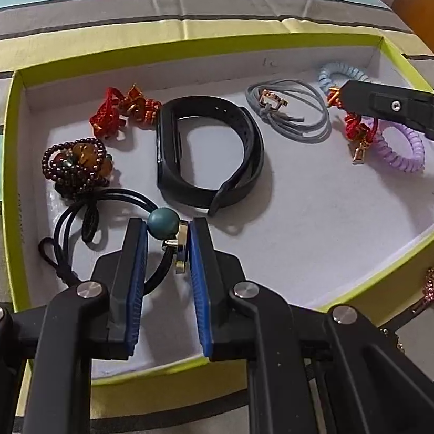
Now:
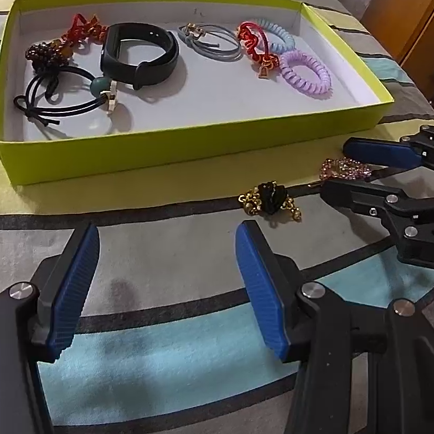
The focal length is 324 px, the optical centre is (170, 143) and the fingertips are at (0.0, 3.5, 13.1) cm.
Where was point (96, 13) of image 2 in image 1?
[136, 81]
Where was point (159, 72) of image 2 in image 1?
[244, 190]
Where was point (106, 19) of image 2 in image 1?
[150, 88]
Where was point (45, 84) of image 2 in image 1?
[81, 216]
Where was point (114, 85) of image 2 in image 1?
[183, 223]
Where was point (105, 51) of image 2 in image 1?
[163, 161]
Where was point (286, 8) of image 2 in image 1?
[364, 45]
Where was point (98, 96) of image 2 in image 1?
[162, 245]
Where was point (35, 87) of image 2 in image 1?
[68, 224]
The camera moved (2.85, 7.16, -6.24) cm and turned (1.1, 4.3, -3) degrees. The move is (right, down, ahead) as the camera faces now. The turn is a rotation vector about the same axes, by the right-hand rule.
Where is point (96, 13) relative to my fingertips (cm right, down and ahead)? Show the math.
Match in image 1: (136, 81)
Lens distortion: too large to triangulate
Depth by eye ≈ 24.5 cm
Right of the camera ≈ -6.0 cm
Down from the camera ≈ -10.7 cm
From the fingertips = (right, down, depth) − fingertips = (-6.0, -10.7, 24.5) − (0.0, 3.5, 13.1) = (-6.0, -14.2, 11.4) cm
Between the fingers? no
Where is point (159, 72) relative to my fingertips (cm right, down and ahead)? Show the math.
Match in image 1: (244, 190)
Lens distortion: small
Without the rotation = (244, 190) rotated by (-1.1, -4.3, 3) degrees = (216, 199)
Parallax in y = 199 − 72 = 127 px
Pixels from centre = 199 − 143 = 56 px
Depth = (focal length × move down − pixels from centre × move ahead) ÷ parallax = (324 × 7.16 − 56 × (-6.24)) ÷ 127 = (2319.84 − (-349.44)) ÷ 127 = 2669.28 ÷ 127 = 21.0 cm
Right of the camera = (x − centre x) × depth ÷ focal length = (159 − 170) × 21.0 ÷ 324 = -0.7 cm
Down from the camera = (y − centre y) × depth ÷ focal length = (72 − 143) × 21.0 ÷ 324 = -4.6 cm
From the fingertips = (right, down, depth) − fingertips = (-0.7, -4.6, 21.0) − (0.0, 3.5, 13.1) = (-0.7, -8.1, 7.9) cm
Between the fingers? no
